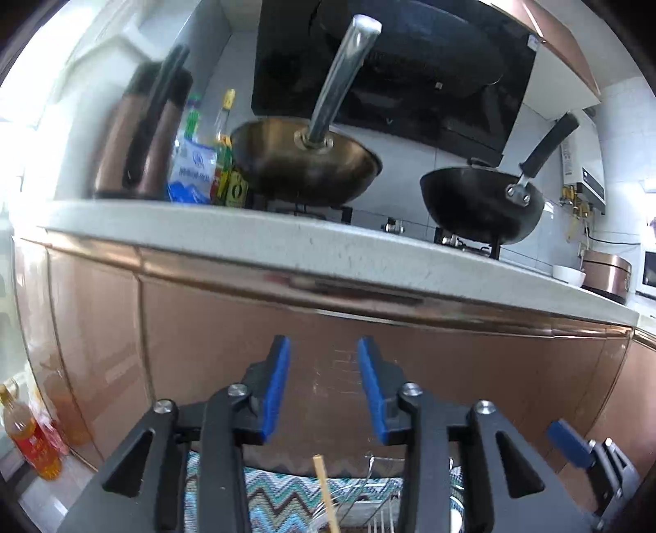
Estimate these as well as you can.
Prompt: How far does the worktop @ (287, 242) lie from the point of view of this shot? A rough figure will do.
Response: Approximately 0.22 metres.

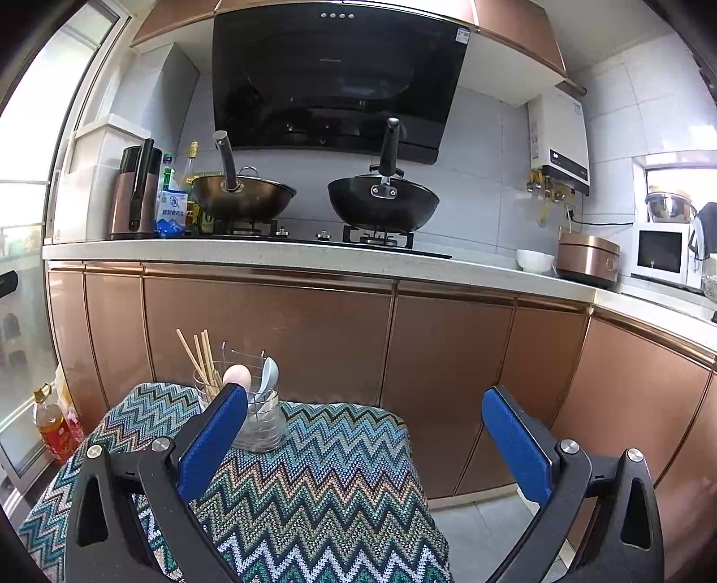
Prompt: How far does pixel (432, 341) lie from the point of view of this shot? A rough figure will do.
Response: Approximately 0.58 metres.

